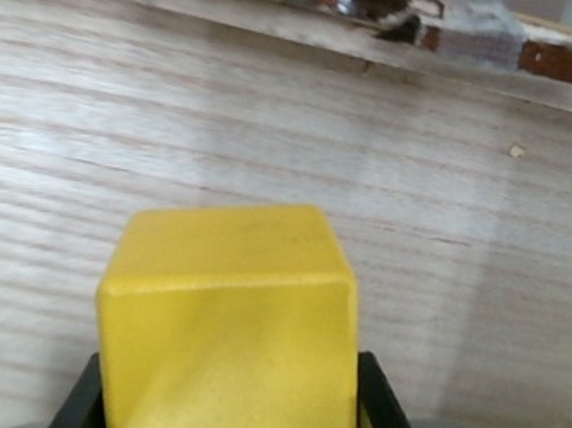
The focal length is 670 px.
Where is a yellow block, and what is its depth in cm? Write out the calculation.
Pixel: (225, 378)
Opposite edges: (101, 364), (356, 351)
Size in pixels = sqrt((356 - 101)^2 + (364 - 351)^2) = 255 px
Actual size: about 4.7 cm
Depth = focal length * actual size / size in pixels = 670 * 4.7 / 255 = 12.3 cm
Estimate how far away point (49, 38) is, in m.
0.207
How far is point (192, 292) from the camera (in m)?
0.121
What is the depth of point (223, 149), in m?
0.220
